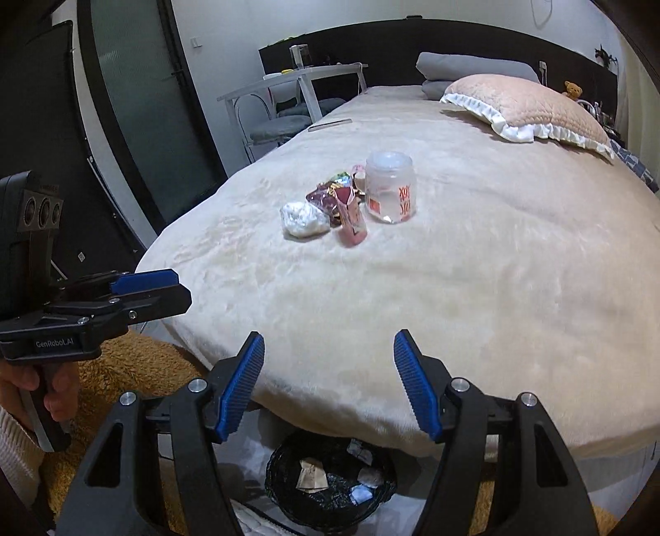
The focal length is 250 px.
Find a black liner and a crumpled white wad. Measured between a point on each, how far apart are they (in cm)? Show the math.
Black liner: pixel (330, 486), depth ≈ 43.8 cm
Crumpled white wad: pixel (303, 218), depth ≈ 30.3 cm
Offset across the image ≈ 56.3 cm
Depth offset = 43.8 − 30.3 = 13.5 cm
Straight-line distance = √(offset across the image² + depth offset²) = √(56.3² + 13.5²) = 57.9 cm
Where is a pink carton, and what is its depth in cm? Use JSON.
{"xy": [353, 218], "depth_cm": 27.8}
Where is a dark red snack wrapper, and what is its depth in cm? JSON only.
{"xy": [325, 198], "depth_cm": 33.2}
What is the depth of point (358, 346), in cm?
21.8
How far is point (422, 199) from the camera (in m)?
0.337
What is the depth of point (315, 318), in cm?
24.3
